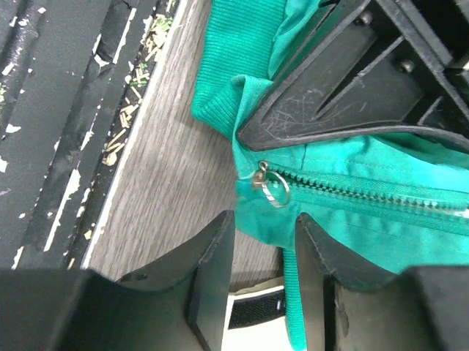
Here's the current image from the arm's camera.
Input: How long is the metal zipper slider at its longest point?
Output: 0.9 in
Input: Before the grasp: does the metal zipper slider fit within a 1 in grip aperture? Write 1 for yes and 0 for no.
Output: 1
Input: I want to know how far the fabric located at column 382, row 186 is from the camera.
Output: 5.7 in
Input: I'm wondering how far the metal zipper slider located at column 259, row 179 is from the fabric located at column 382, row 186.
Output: 2.3 in
